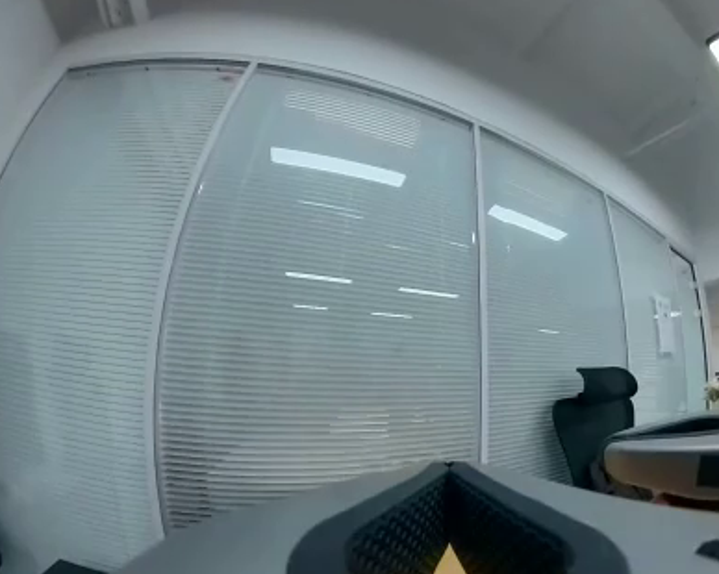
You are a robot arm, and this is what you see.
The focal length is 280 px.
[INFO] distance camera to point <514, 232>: 112 cm
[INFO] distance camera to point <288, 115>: 111 cm
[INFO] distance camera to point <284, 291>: 91 cm
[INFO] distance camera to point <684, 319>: 133 cm
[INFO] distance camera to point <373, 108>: 119 cm
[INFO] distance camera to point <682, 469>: 6 cm
